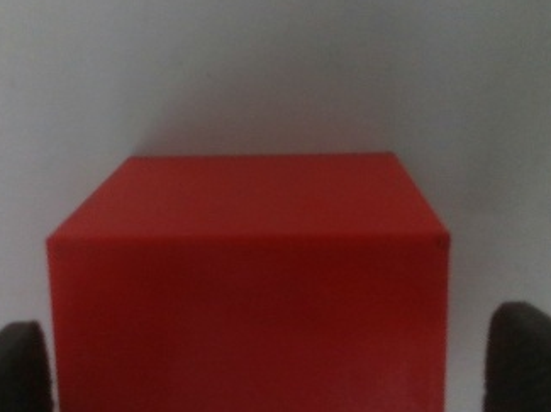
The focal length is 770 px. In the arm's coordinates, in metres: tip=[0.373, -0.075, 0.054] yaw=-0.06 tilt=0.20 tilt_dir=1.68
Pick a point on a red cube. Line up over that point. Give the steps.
Red cube: at (251, 268)
Going straight down, the gripper lands at: (281, 364)
Gap right in the image ≈ -0.002 m
Gap up in the image ≈ 0.022 m
Image right, in the arm's axes = (cos(yaw), sin(yaw)) = (cos(-0.06), sin(-0.06)) = (0.998, -0.060)
Image up, in the arm's axes = (-sin(yaw), cos(yaw)) = (0.060, 0.998)
Move = gap right * image right + gap up * image up = -0.002 * (0.998, -0.060) + 0.022 * (0.060, 0.998) = (-0.001, 0.022) m
Goal = tip + move = (0.373, -0.075) + (-0.001, 0.022) = (0.372, -0.053) m
Length of the move = sqrt((-0.001)^2 + 0.022^2) = 0.022 m
Already lined up (within 0.02 m)? 0.022 >= 0.02, so no
